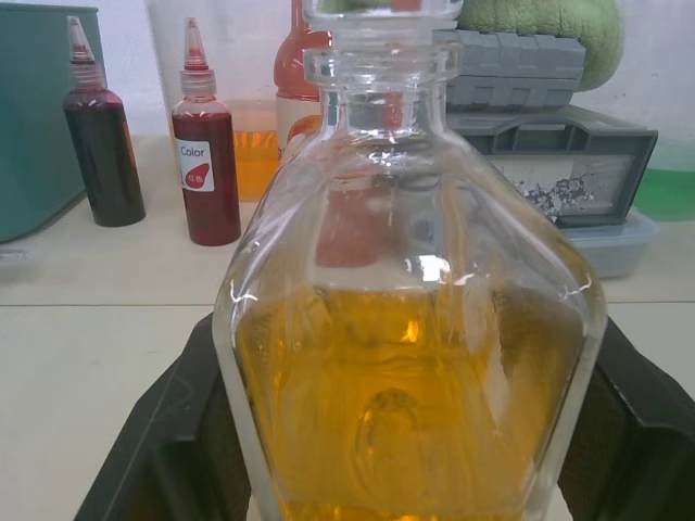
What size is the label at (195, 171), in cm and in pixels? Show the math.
Physical size ≈ 3.3 cm
Edges: (192, 141), (198, 191)
Apparent size = √((198 − 192)² + (191 − 141)²) = 50 px
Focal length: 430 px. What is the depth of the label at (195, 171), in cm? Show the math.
Distance from the camera = focal length × physical size ÷ apparent size = 430 × 3.3 ÷ 50 = 28.4 cm
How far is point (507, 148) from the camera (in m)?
0.252
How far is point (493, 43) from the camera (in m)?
0.270
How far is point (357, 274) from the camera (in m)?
0.087
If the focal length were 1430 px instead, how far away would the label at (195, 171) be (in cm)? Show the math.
Distance from the camera = focal length × physical size ÷ apparent size = 1430 × 3.3 ÷ 50 = 94.4 cm
